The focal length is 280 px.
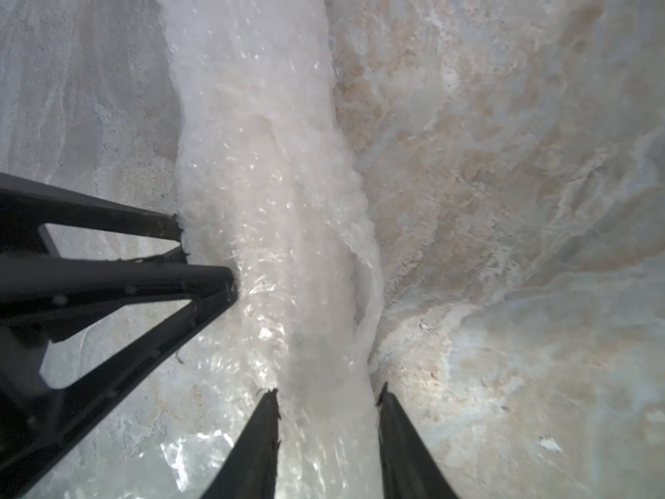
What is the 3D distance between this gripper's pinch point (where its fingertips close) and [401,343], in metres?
0.068

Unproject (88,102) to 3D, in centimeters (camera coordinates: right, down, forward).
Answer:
(-19.6, -11.1, 23.2)

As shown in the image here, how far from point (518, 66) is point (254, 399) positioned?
18.6cm

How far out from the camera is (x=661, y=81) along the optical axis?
108 millimetres

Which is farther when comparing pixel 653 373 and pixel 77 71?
pixel 77 71

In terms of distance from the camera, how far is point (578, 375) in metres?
0.126

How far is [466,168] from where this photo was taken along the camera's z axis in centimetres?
13.6

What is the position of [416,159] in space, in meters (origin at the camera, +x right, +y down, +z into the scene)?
(0.044, -0.044, 0.144)

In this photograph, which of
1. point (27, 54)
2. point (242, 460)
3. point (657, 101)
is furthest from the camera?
point (27, 54)

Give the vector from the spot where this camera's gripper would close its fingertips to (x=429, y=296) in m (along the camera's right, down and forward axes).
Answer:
(0.047, -0.028, 0.052)

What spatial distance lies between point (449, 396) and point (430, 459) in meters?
0.094

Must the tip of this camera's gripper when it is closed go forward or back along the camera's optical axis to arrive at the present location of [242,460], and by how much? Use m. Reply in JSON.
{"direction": "back", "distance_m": 0.028}

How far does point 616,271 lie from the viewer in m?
0.118

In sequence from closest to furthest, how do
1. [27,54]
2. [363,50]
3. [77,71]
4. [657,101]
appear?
[657,101], [363,50], [77,71], [27,54]

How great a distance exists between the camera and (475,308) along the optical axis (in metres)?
0.139

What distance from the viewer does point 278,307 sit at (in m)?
0.120

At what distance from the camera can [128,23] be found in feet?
0.691

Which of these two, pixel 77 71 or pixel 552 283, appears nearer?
pixel 552 283

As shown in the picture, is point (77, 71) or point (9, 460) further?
point (77, 71)

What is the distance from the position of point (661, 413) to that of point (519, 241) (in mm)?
89

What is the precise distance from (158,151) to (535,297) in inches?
9.94

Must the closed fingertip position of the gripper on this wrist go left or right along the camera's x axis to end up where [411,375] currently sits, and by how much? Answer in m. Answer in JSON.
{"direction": "right", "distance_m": 0.040}

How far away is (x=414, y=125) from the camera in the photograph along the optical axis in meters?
0.143

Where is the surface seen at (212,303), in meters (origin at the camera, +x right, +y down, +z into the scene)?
(-0.047, 0.020, 0.112)

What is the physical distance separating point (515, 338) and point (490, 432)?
4.9 cm

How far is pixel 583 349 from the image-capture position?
0.124 m
